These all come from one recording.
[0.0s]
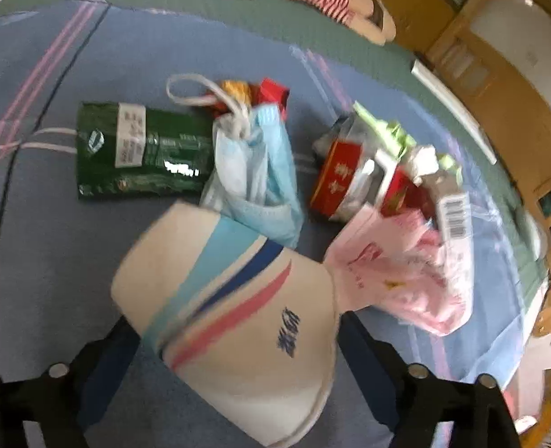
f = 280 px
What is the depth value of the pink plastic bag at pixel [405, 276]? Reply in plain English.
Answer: The distance between the camera and the pink plastic bag at pixel [405, 276] comes out to 17.0 centimetres.
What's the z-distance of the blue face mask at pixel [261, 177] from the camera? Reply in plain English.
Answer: The distance between the lens and the blue face mask at pixel [261, 177] is 14.0 centimetres.
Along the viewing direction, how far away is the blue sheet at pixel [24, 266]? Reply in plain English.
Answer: The distance between the lens and the blue sheet at pixel [24, 266] is 9.6 centimetres.
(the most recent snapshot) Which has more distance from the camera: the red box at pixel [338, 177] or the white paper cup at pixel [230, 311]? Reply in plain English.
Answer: Of the white paper cup at pixel [230, 311] and the red box at pixel [338, 177], the more remote from the camera is the red box.
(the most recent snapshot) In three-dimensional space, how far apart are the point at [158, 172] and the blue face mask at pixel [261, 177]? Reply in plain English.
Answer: The point at [158, 172] and the blue face mask at pixel [261, 177] sit about 5.6 centimetres from each other.
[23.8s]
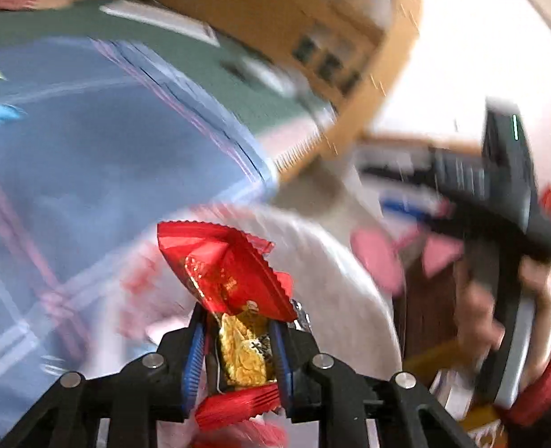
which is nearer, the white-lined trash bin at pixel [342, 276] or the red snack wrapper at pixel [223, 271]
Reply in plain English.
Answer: Of the white-lined trash bin at pixel [342, 276] and the red snack wrapper at pixel [223, 271], the lower depth value goes to the red snack wrapper.
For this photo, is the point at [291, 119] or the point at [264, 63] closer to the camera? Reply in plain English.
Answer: From the camera's viewpoint, the closer of the point at [291, 119] and the point at [264, 63] is the point at [291, 119].
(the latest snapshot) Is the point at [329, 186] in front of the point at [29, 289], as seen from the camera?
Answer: no
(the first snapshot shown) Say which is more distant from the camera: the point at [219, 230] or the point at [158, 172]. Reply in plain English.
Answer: From the camera's viewpoint, the farther of the point at [219, 230] and the point at [158, 172] is the point at [158, 172].
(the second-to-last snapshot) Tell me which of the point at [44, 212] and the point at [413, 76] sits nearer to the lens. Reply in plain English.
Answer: Between the point at [44, 212] and the point at [413, 76], the one closer to the camera is the point at [44, 212].
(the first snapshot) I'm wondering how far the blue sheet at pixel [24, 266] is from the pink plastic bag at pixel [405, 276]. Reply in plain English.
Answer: The actual distance between the pink plastic bag at pixel [405, 276] and the blue sheet at pixel [24, 266] is close to 22.9 centimetres.
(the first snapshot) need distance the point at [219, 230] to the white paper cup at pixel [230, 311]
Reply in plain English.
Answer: The actual distance between the point at [219, 230] and the white paper cup at pixel [230, 311] is close to 3.3 centimetres.
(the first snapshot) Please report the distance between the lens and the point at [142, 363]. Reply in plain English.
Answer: The range from the camera to the point at [142, 363] is 10.6 centimetres.
